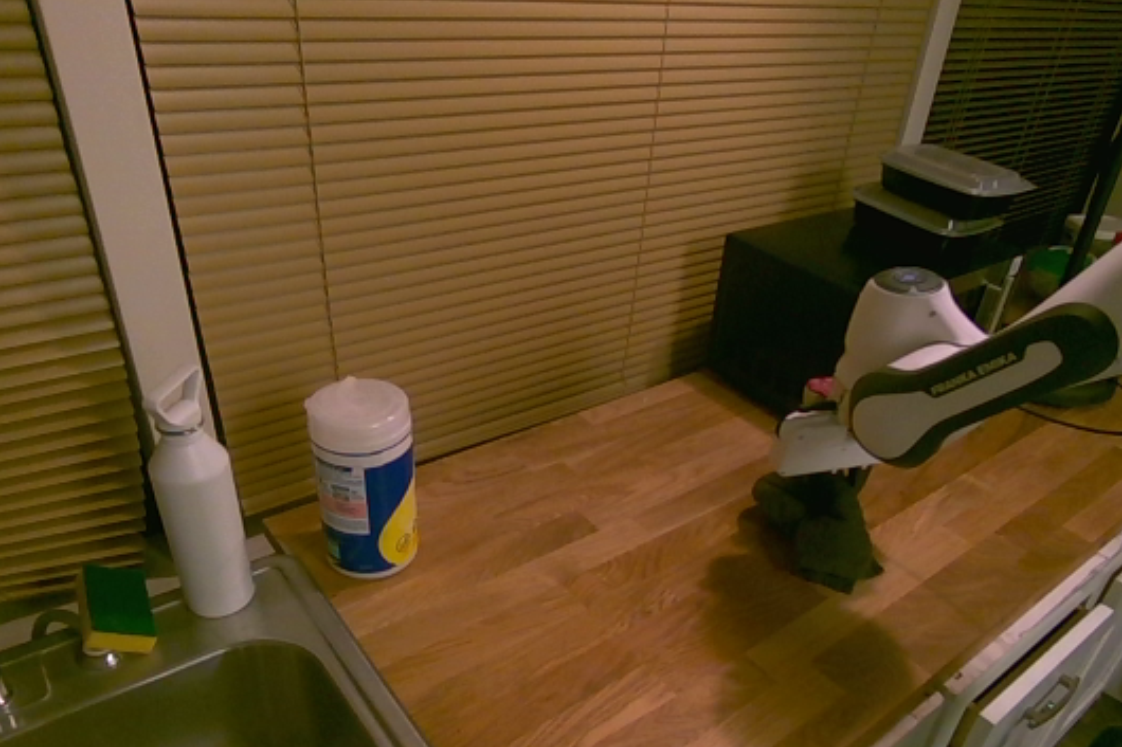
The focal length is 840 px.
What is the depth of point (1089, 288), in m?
0.635
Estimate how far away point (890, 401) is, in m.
0.765
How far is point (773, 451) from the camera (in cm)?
98.1
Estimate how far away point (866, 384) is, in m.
0.791
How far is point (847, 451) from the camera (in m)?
0.977
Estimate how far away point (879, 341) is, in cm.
85.0
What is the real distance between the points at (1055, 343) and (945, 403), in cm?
10.5
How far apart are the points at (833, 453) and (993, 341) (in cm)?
31.0
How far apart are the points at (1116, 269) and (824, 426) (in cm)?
36.0
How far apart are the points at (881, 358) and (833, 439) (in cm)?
13.1
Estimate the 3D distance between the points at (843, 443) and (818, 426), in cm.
4.9
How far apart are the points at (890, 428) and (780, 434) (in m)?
0.194
